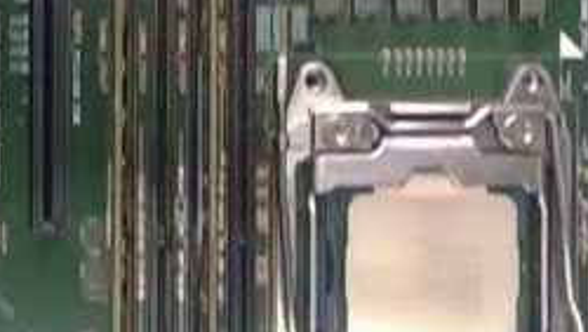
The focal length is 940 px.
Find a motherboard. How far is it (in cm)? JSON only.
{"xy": [36, 69], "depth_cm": 23.3}
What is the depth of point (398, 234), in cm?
23.2
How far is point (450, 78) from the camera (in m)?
0.239
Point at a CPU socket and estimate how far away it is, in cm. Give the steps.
Pixel: (429, 269)
Endpoints: (282, 259), (574, 263)
Span in the image = √((574 - 282)² + (263 - 259)²) = 292 px
Real span ≈ 7.4 cm
Depth = focal length × real span / span in the image = 940 × 7.4 / 292 = 23.8 cm
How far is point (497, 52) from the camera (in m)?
0.239
